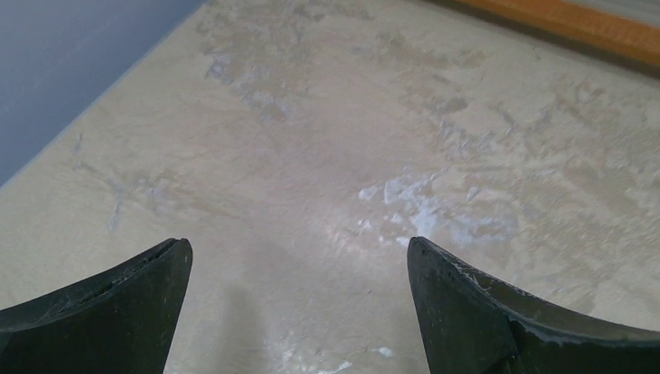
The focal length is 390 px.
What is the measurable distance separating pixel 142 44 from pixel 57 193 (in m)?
0.126

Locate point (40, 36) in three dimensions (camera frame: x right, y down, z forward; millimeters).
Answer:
(-179, -93, 231)

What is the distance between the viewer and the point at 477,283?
0.097 meters

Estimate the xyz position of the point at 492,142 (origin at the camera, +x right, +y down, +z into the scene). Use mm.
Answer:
(92, -25, 223)

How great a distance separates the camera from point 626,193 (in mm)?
204

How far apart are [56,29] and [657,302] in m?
0.357

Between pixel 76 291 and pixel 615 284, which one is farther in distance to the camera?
pixel 615 284

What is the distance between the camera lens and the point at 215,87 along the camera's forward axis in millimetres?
253

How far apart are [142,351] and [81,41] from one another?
232mm

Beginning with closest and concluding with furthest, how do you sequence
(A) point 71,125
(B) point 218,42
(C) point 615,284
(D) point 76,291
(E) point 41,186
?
(D) point 76,291, (C) point 615,284, (E) point 41,186, (A) point 71,125, (B) point 218,42

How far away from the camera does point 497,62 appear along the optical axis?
0.252m

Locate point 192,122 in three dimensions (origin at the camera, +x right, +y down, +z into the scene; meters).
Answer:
(-0.086, -0.041, 0.240)

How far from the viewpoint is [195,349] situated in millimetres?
177

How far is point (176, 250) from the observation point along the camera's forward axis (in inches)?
5.18

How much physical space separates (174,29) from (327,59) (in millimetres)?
126

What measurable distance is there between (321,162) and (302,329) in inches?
3.54

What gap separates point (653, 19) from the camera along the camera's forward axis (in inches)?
9.83

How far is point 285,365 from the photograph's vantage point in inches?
6.81

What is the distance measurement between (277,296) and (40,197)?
0.154m

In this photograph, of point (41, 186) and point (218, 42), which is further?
point (218, 42)

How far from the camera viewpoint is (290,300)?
0.186m

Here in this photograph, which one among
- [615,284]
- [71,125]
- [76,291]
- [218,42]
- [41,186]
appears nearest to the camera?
[76,291]

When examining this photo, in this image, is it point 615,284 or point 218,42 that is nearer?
point 615,284
